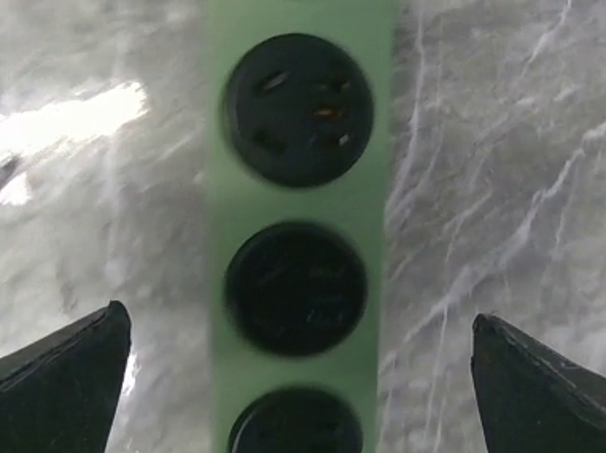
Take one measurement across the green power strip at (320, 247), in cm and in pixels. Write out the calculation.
Actual size ≈ 4.4 cm
Edge pixels: (210, 247), (384, 247)
Size in pixels = 384 - 210 = 174 px
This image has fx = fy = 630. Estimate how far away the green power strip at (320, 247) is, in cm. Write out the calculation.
Depth = focal length · actual size / size in pixels = 630 · 4.4 / 174 = 15.9 cm
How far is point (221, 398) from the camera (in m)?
0.164
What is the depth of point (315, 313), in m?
0.160
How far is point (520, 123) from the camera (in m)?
0.190
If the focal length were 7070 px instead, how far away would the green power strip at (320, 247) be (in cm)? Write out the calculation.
Depth = focal length · actual size / size in pixels = 7070 · 4.4 / 174 = 178.8 cm
